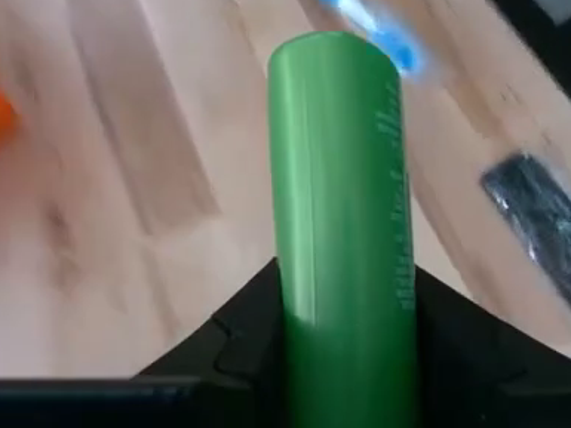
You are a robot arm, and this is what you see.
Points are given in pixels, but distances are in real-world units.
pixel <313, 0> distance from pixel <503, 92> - 11.6 centimeters
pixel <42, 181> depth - 25.4 centimeters
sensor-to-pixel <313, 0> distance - 27.0 centimeters
